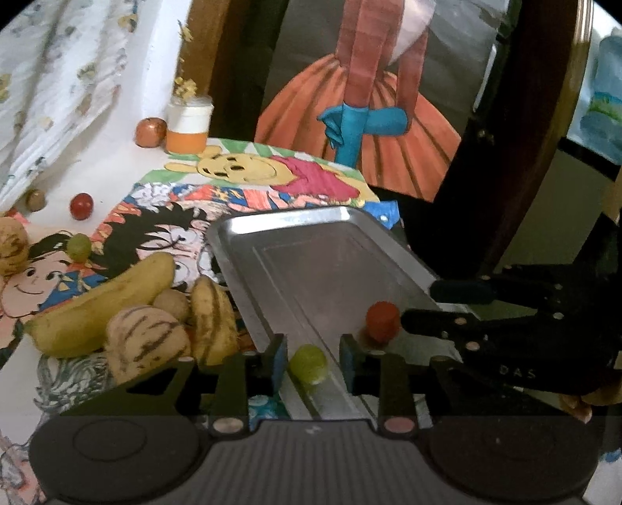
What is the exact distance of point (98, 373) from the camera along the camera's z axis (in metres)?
0.134

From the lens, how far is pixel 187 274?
0.235 metres

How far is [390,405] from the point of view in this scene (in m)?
0.066

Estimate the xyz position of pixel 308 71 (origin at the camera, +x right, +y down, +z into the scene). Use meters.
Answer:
(-0.009, -0.475, 0.660)

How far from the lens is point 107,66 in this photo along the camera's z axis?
277 millimetres

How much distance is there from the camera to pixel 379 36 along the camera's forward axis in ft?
1.978

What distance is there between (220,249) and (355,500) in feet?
0.803

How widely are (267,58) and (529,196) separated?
78.1 cm

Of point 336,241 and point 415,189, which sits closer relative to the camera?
point 336,241

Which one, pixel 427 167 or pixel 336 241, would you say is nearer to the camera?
pixel 336 241

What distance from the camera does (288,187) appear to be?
42.3cm

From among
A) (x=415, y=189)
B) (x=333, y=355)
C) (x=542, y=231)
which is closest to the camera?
(x=333, y=355)

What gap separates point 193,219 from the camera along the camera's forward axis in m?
0.311

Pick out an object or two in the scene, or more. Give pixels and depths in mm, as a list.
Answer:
- orange-and-white jar (189, 128): 439 mm
- curved yellow banana (103, 307): 146 mm
- red cherry-like fruit (81, 205): 247 mm
- cartoon-printed cloth (239, 193): 364 mm
- glossy green grape (309, 363): 172 mm

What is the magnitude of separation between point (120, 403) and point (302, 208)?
12.16 inches

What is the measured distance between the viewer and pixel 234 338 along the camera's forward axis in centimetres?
17.0

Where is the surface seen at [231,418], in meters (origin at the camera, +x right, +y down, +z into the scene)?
(-0.019, 0.038, 0.059)

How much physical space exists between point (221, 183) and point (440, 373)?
378mm
